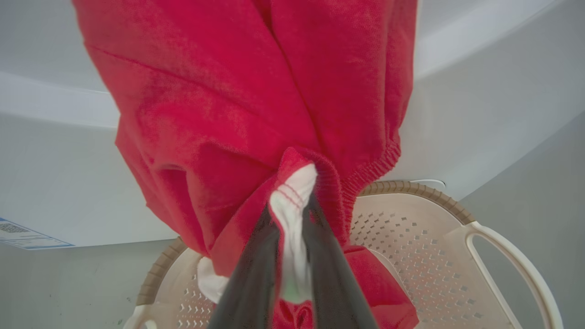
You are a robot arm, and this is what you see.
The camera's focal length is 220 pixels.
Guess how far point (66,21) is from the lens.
About 9.1 centimetres.
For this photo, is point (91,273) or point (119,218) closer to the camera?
Point (119,218).
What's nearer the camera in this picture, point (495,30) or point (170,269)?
Point (495,30).
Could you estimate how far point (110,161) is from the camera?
About 14.5 centimetres.
